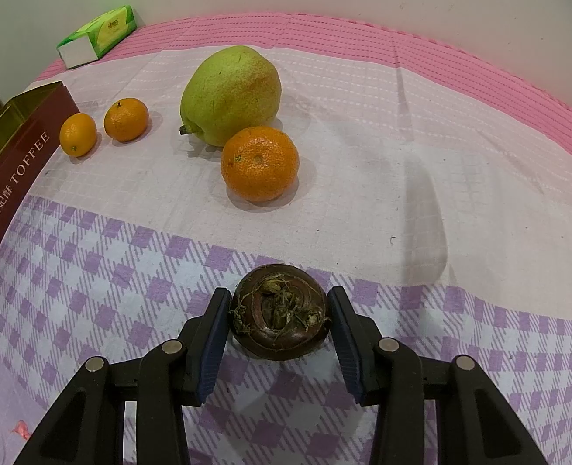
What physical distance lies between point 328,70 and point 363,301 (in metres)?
0.218

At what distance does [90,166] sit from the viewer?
0.559 ft

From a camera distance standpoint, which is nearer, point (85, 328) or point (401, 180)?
point (85, 328)

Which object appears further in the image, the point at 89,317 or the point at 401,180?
the point at 401,180

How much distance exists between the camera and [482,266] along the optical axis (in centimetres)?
12.9

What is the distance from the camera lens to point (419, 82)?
22.5 cm

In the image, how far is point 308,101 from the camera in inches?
7.85

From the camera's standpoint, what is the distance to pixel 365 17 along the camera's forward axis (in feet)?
0.970

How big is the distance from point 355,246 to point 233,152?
8.0 cm

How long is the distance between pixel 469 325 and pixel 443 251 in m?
0.041

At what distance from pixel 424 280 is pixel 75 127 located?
26.4cm

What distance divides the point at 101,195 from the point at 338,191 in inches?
6.30

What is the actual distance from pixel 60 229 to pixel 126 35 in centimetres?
43.1

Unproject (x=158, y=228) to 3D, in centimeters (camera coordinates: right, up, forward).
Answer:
(-7.4, 0.2, 14.4)

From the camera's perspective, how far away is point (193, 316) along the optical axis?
0.121 meters

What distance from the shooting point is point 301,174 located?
0.162 meters

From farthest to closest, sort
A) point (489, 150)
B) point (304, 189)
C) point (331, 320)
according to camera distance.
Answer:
point (489, 150), point (304, 189), point (331, 320)

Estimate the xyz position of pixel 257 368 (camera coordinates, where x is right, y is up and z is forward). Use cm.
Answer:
(-1.2, -6.2, 11.1)

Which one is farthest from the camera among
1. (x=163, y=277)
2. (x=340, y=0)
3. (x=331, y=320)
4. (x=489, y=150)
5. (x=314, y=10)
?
(x=314, y=10)

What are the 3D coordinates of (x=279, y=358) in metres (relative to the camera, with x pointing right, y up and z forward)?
(-0.002, -0.050, 0.099)

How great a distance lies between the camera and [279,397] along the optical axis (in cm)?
10.5

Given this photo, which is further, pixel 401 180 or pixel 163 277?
pixel 401 180

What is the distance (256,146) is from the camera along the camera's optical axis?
0.129 meters
